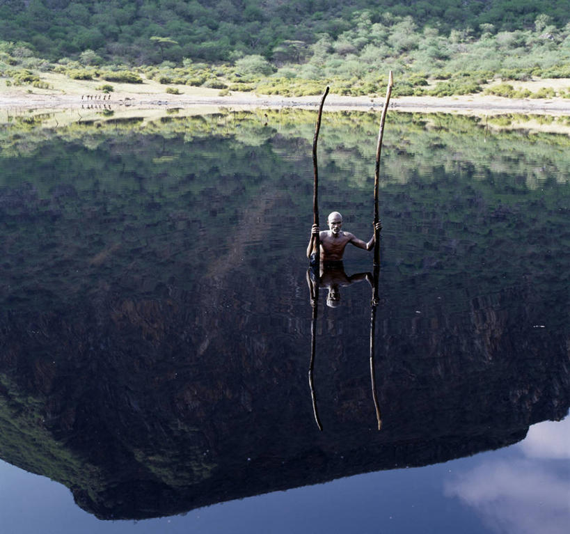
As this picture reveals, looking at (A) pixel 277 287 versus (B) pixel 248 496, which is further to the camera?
(A) pixel 277 287

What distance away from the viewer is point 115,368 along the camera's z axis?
29.9 feet

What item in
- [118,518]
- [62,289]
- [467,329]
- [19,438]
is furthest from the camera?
[62,289]

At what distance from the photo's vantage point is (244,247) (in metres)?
14.5

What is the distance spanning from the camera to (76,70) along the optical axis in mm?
72438

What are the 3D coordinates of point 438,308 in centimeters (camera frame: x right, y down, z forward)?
(234, 64, 1100)

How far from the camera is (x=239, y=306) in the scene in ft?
36.5

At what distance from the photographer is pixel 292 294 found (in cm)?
1156

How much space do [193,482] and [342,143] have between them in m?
28.6

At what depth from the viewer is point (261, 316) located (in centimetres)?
1066

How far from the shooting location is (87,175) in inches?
969

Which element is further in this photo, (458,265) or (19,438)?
(458,265)

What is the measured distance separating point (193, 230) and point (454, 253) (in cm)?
583

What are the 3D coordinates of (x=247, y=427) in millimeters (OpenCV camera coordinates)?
(-402, 1713, 7691)

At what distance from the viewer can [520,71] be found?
66.9 meters

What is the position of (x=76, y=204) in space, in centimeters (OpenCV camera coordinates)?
(-568, -171, 1962)

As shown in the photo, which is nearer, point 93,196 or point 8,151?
point 93,196

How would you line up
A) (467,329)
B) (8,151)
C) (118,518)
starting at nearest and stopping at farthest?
(118,518) → (467,329) → (8,151)

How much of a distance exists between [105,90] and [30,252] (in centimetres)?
5517

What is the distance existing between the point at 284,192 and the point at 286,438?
14.2 meters

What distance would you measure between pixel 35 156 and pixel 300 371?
75.9 ft

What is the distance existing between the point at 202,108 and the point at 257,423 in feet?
187

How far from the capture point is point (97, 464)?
7.21 metres
